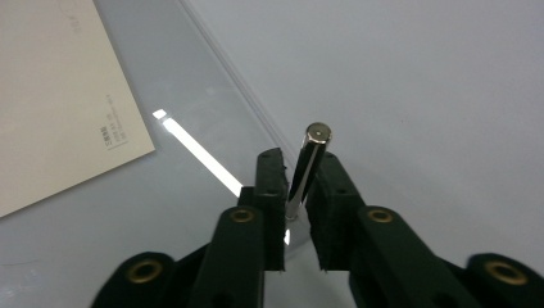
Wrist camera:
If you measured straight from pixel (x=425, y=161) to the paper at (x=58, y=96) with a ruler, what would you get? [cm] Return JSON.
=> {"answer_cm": 19.1}
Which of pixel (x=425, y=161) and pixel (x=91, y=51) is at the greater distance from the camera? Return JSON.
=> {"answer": "pixel (x=91, y=51)"}
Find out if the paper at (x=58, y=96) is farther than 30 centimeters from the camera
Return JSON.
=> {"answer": false}
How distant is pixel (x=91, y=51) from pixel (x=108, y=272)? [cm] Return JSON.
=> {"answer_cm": 12.3}
